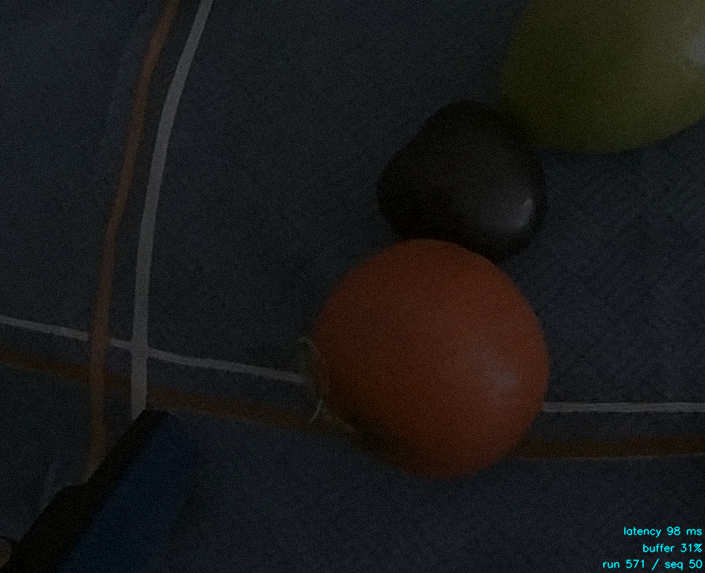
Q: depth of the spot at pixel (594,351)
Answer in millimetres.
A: 106 mm.
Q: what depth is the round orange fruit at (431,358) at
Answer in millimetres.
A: 81 mm.
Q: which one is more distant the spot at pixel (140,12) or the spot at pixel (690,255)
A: The spot at pixel (140,12).
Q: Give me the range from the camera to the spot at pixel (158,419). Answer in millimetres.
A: 105 mm.
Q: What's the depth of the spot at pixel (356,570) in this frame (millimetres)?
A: 104 mm.
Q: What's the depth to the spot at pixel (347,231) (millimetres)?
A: 118 mm.
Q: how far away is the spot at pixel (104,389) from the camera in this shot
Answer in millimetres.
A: 119 mm.
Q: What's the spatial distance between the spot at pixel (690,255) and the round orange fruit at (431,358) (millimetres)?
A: 59 mm.
